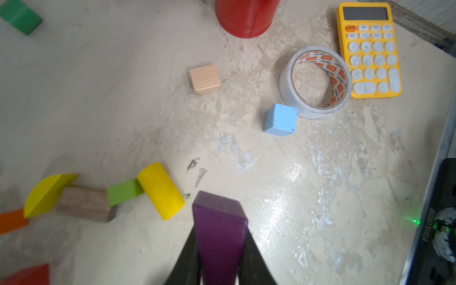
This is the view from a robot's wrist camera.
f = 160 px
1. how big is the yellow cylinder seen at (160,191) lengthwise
5.7cm
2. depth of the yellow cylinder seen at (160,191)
17.3cm
